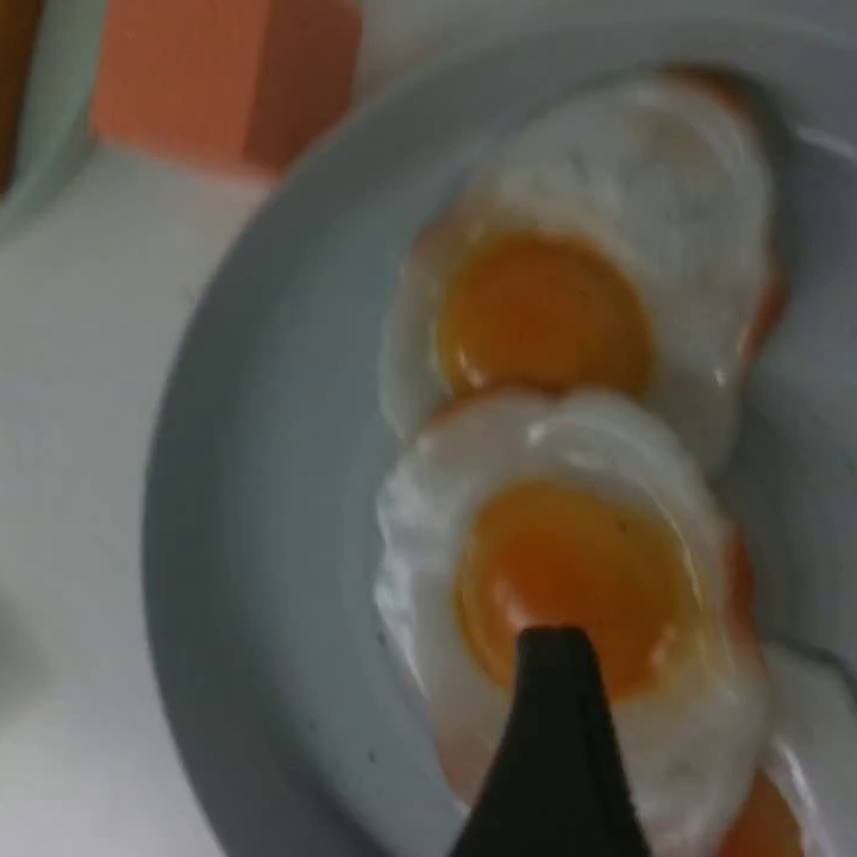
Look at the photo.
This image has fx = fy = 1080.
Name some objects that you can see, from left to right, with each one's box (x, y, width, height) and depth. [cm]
1. red block: [92, 0, 269, 176]; 19.4 cm
2. fried egg: [376, 390, 393, 467]; 19.0 cm
3. fried egg: [380, 71, 402, 400]; 19.0 cm

